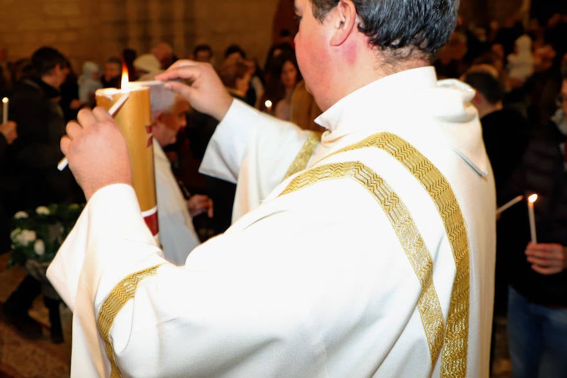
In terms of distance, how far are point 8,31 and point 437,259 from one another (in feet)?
37.3

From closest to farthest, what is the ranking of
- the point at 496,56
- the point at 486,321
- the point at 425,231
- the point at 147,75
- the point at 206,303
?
the point at 206,303
the point at 425,231
the point at 486,321
the point at 147,75
the point at 496,56

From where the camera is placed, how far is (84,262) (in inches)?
41.1

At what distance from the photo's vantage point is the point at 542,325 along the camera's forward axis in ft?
7.83

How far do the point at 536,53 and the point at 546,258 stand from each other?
19.6 ft

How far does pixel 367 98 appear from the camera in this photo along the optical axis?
1.11 m

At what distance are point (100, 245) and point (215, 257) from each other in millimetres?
249

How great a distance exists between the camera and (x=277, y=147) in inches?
68.3

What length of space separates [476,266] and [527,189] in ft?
4.88

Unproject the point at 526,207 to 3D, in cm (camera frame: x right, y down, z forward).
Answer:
(106, 8, 263)

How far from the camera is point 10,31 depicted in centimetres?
1049

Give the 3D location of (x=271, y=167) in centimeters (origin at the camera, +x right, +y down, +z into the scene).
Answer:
(-4, -6, 172)

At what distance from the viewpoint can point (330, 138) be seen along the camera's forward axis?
1171 mm

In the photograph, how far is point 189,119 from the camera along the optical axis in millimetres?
3687

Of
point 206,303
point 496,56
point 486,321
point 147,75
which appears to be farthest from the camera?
point 496,56

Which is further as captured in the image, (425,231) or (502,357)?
(502,357)

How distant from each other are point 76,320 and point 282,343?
0.45 meters

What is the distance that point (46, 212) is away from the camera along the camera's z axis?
262 centimetres

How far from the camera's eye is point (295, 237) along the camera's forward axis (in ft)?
2.84

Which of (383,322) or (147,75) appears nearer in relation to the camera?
(383,322)

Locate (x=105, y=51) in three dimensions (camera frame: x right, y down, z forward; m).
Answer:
(-2.74, -2.12, 8.72)

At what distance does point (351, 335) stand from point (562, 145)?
187cm

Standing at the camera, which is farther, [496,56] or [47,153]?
[496,56]
